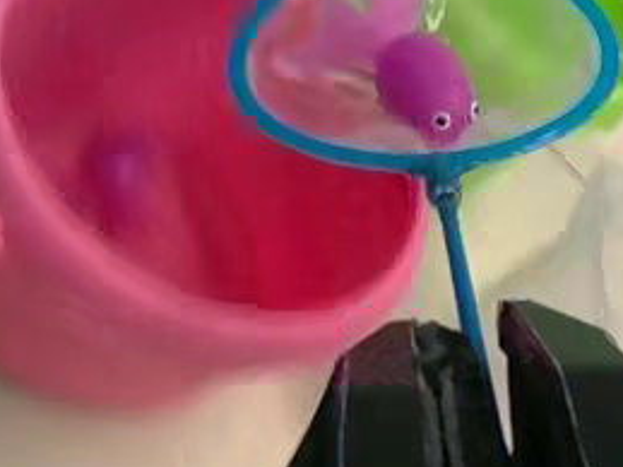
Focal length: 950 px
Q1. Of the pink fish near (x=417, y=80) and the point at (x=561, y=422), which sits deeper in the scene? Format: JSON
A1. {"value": "pink fish near (x=417, y=80)"}

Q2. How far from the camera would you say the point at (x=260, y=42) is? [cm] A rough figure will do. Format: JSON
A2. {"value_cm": 20}

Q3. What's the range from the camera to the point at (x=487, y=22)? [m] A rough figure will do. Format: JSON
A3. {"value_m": 0.20}

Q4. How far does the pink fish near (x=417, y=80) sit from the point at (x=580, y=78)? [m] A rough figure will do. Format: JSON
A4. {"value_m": 0.03}

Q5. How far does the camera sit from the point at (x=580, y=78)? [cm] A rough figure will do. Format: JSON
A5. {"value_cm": 18}

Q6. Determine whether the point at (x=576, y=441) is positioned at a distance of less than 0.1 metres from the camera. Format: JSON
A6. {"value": true}

